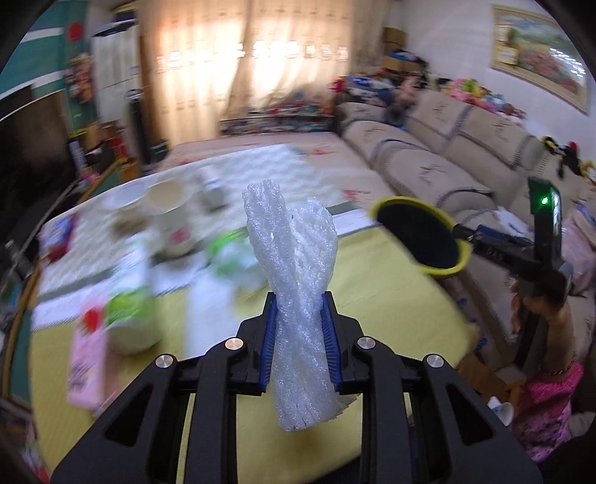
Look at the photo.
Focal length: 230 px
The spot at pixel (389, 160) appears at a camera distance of 142.4cm.
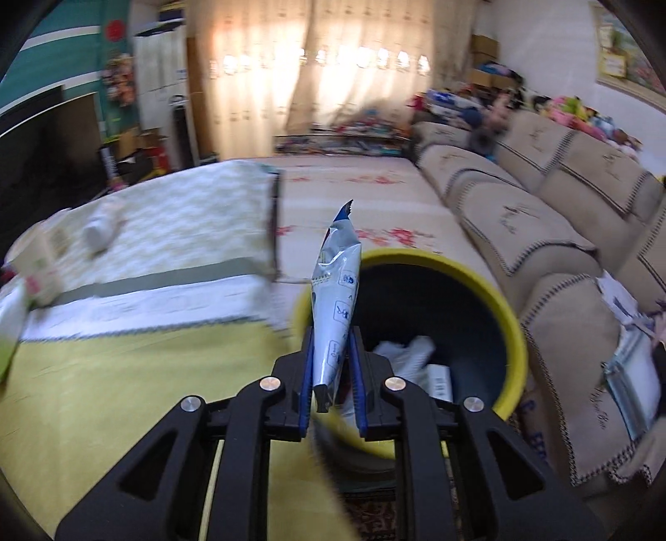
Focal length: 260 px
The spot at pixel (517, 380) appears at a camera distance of 17.0cm.
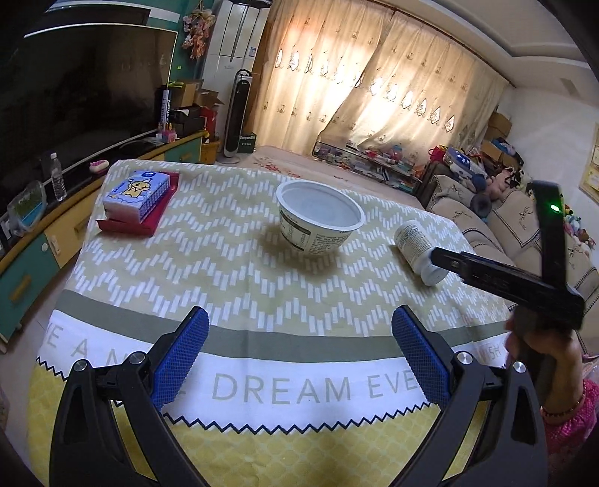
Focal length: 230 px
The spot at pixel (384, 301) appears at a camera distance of 21.8cm.
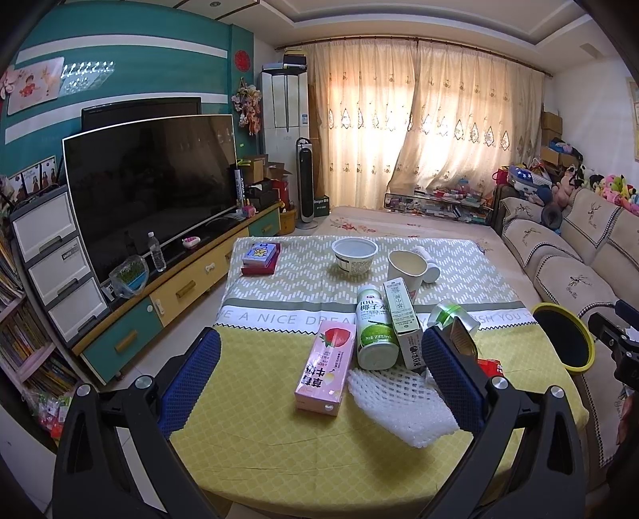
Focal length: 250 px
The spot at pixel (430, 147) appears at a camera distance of 244.0cm.
